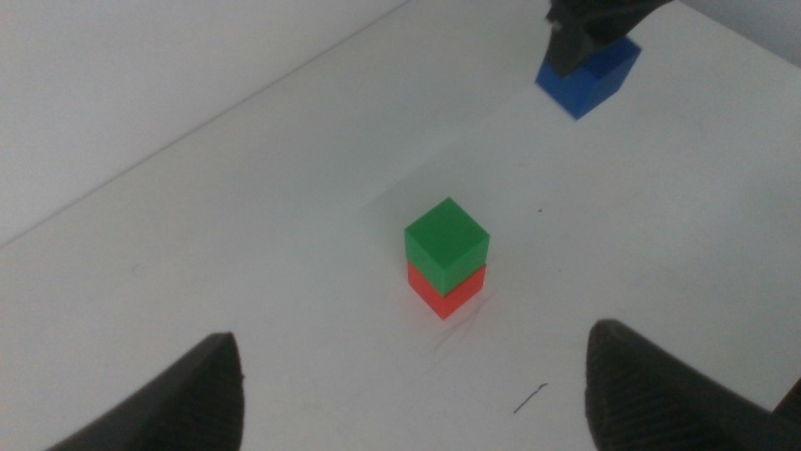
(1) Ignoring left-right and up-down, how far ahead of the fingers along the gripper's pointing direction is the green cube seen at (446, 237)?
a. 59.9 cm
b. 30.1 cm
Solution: b
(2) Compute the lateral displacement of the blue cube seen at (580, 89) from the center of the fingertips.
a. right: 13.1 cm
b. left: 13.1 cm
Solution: a
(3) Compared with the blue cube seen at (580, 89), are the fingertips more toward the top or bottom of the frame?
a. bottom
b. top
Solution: a
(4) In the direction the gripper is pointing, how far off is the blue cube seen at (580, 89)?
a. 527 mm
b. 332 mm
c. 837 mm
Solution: b
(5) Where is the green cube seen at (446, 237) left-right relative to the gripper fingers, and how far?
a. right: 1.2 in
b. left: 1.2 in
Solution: a
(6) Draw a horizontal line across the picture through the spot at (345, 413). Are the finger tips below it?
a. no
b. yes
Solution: a
